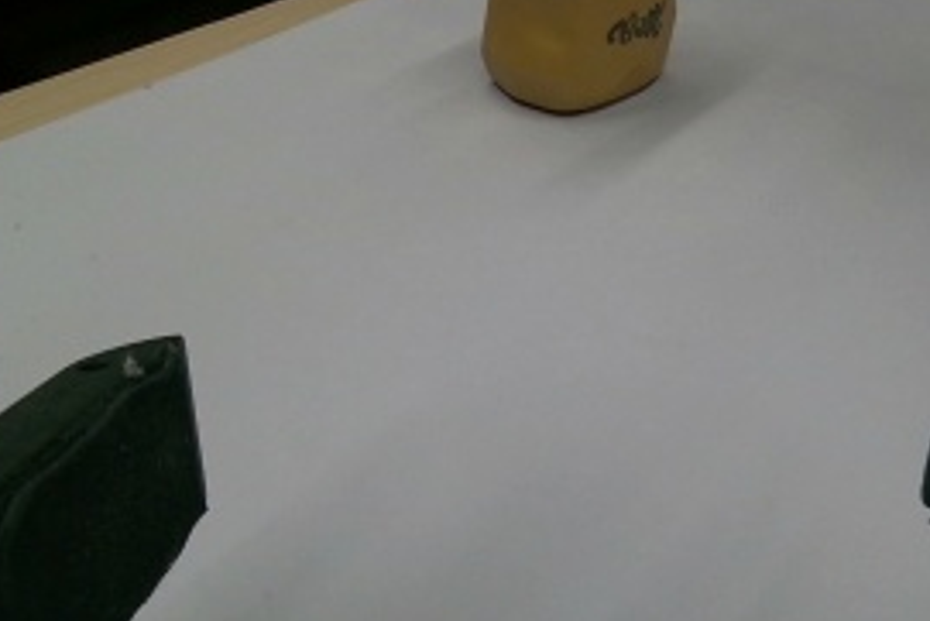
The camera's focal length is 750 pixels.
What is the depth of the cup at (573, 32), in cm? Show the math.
True size ≈ 7.8 cm
Edges: (485, 32), (670, 32)
Size in pixels = 670 - 485 = 185 px
Depth = focal length * true size / size in pixels = 750 * 7.8 / 185 = 31.6 cm
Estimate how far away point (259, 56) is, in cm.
36.8
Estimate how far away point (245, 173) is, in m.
0.29
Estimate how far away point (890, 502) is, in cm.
17.7
